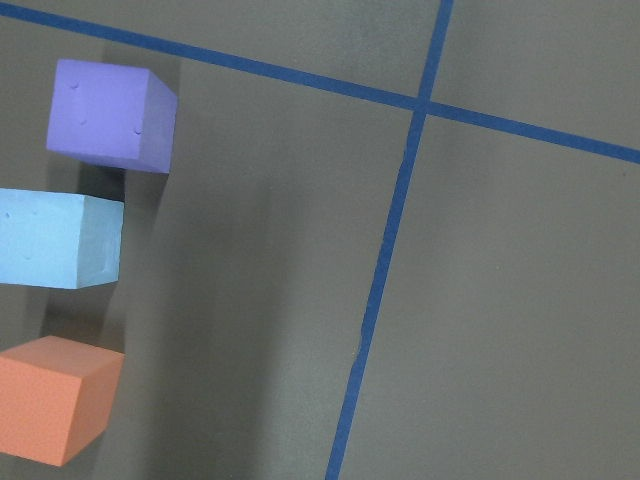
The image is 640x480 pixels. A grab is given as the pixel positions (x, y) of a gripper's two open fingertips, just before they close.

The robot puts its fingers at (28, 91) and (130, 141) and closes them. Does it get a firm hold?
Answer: No

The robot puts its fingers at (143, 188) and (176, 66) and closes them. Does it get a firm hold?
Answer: Yes

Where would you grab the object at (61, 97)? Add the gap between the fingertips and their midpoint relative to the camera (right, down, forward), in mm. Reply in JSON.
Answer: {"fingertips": [[101, 179], [136, 63]], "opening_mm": 86, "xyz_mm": [-142, -83, 327]}

